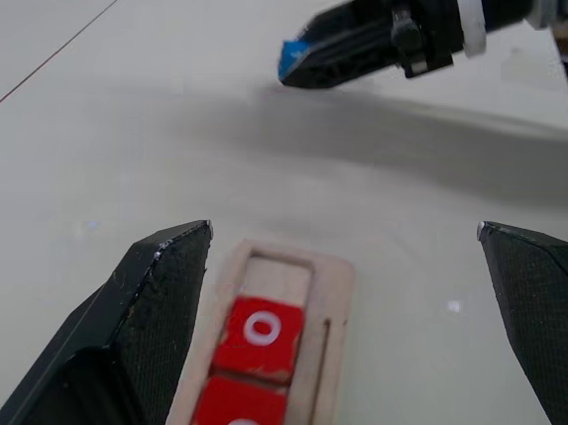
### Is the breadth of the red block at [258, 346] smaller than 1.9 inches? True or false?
true

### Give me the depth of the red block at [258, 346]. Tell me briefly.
The camera is separated from the red block at [258, 346] by 6.2 inches.

